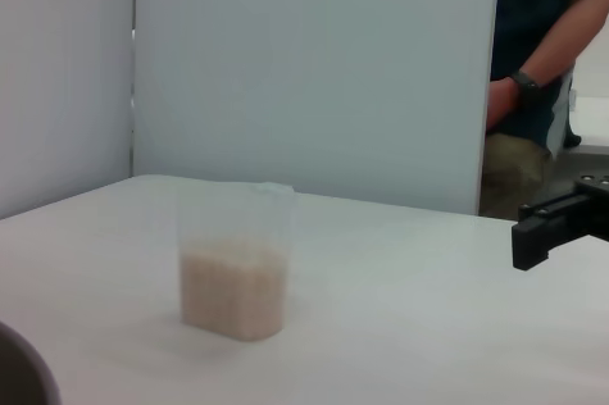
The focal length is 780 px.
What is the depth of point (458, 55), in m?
0.752
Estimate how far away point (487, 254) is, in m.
0.616
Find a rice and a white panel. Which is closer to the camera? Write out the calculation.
Rice: pixel (232, 291), depth ≈ 43.4 cm
White panel: pixel (316, 10), depth ≈ 79.6 cm
Comparison: 43.4 < 79.6
Closer to the camera: rice
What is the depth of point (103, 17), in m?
0.807
